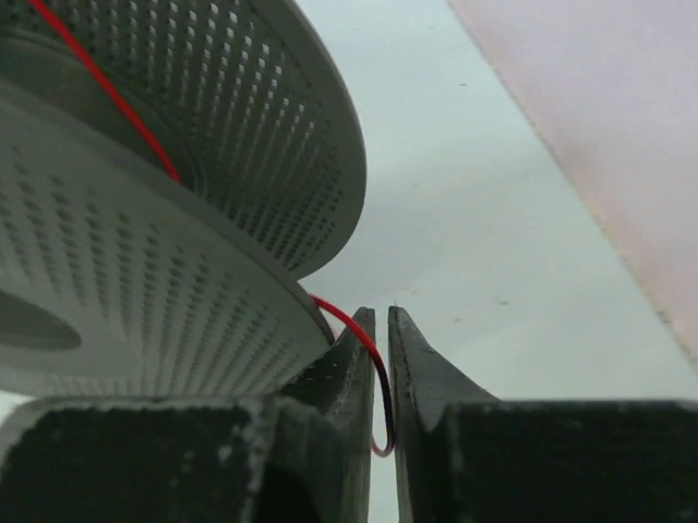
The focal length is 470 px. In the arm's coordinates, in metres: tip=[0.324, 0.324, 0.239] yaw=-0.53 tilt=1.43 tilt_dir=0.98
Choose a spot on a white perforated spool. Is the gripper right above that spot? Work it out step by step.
White perforated spool: pixel (60, 228)
Where the gripper would land: (271, 437)
Offset right in the image ≈ -0.079 m
Offset up in the image ≈ -0.012 m, ignoring height (the point only appears above the landing spot because of the viewpoint)
Image right, in the arm's axes = (cos(yaw), sin(yaw)) = (cos(-0.53), sin(-0.53)) = (0.863, -0.506)
Image up, in the arm's axes = (-sin(yaw), cos(yaw)) = (0.506, 0.863)
Move = offset right × image right + offset up × image up = -0.079 × (0.863, -0.506) + (-0.012) × (0.506, 0.863) = (-0.074, 0.030) m
Target = tip + move = (0.324, 0.324) + (-0.074, 0.030) = (0.250, 0.354) m
Length of the move = √((-0.074)² + 0.030²) = 0.080 m
Lined up (within 0.02 m)? 0.080 ≥ 0.02, so no
